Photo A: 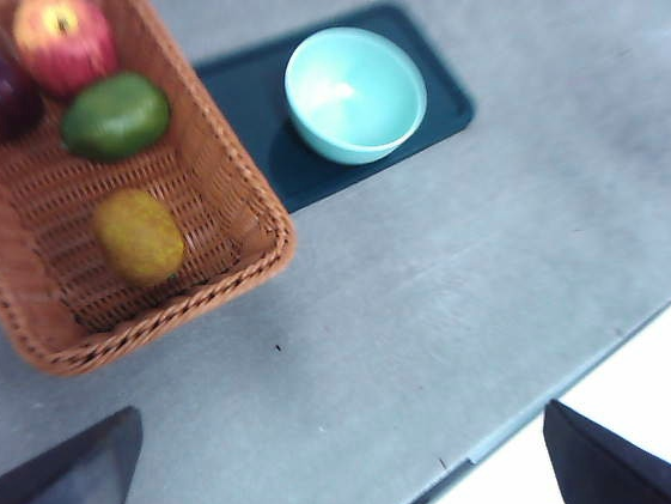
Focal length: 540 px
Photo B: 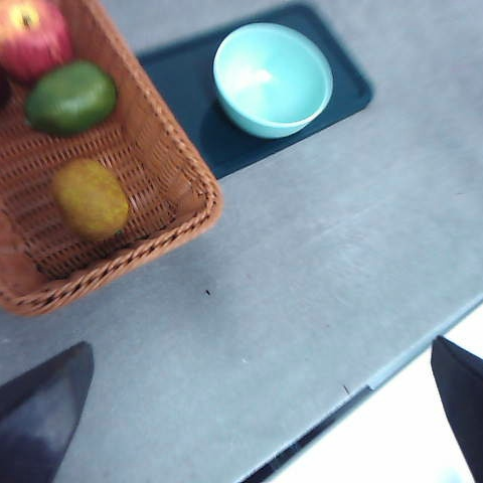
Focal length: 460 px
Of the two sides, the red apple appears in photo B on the left.
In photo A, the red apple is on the left.
